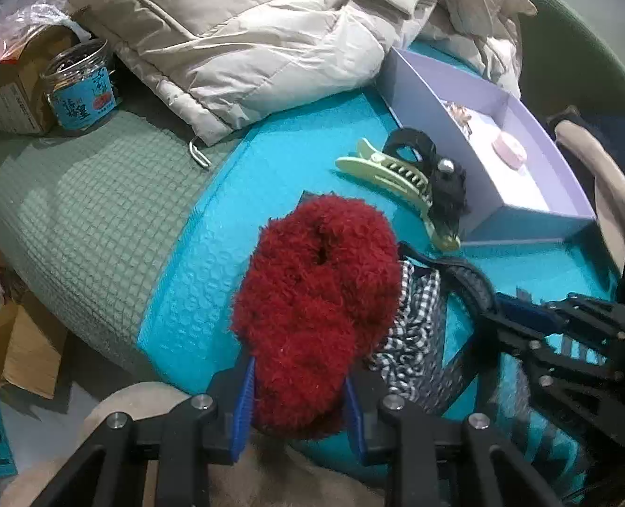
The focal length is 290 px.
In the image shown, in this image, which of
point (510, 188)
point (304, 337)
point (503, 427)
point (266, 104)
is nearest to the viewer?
point (304, 337)

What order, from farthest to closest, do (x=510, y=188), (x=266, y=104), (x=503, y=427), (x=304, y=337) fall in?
(x=510, y=188), (x=266, y=104), (x=503, y=427), (x=304, y=337)

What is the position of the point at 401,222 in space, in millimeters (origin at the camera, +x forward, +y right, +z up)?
(211, 68, 24)

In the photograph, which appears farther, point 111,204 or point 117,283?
point 111,204

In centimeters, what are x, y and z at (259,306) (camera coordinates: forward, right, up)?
(11.4, -2.1, -2.2)

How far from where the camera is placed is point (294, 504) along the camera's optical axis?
0.10m

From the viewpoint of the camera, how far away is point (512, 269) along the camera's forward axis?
0.22 m

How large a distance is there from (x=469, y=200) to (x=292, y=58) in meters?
0.18

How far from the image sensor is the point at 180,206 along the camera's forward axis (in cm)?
18.6

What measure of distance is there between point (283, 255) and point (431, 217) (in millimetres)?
120

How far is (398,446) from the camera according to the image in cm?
6.1

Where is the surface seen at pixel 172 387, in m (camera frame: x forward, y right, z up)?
(0.141, -0.081, -0.078)

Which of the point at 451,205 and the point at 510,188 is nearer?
the point at 451,205

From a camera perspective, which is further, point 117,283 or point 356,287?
point 117,283

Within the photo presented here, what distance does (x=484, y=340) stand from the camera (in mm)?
176

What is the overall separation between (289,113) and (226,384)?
0.762ft

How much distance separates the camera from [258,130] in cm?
22.5

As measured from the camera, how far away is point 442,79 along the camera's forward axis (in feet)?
0.98

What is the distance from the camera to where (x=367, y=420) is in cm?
7.3

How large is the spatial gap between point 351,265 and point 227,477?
4.34 inches

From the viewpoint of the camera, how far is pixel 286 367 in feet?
0.32

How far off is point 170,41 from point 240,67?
0.263 ft
